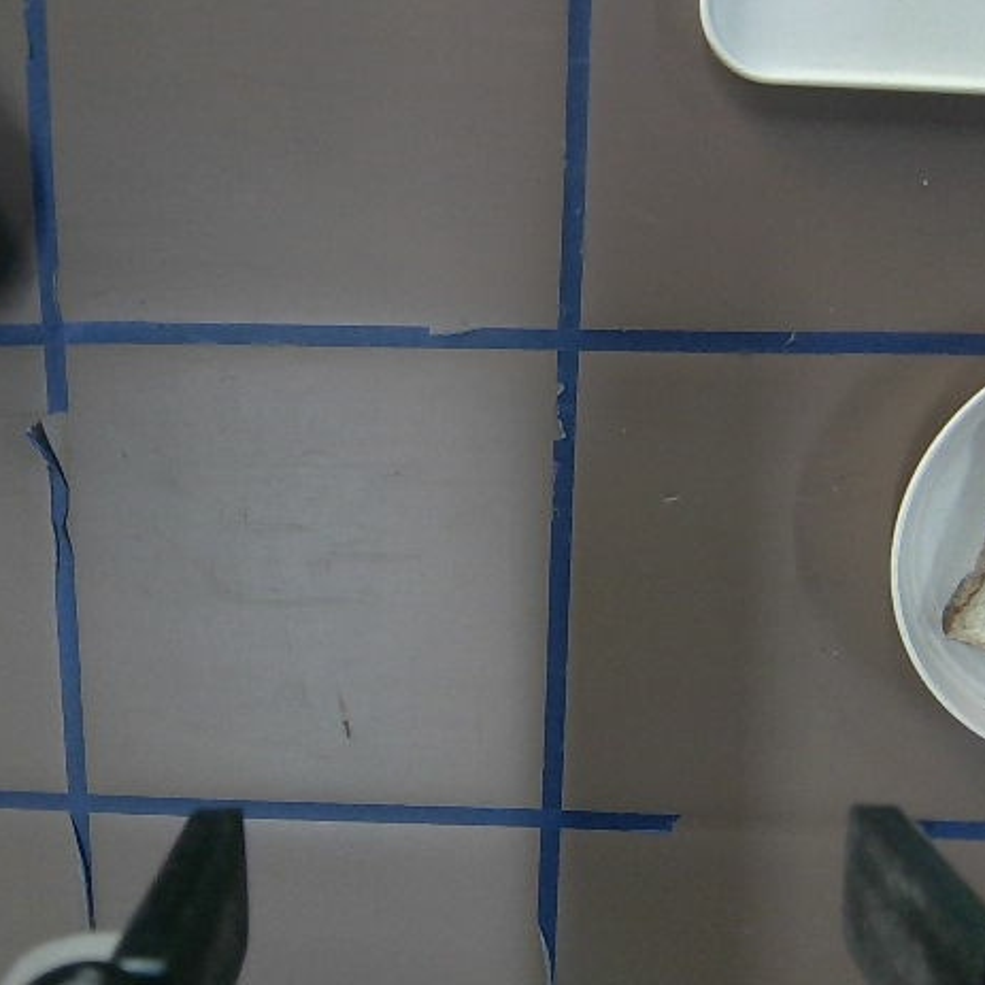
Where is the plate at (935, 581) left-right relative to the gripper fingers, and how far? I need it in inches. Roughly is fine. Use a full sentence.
I need to move sideways to line up with the plate at (935, 581), and the move is 8 inches right.
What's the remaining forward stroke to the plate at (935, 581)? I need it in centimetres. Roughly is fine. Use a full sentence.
Ignoring sideways offset, the plate at (935, 581) is ahead of the fingertips along the approach axis by 30 centimetres.
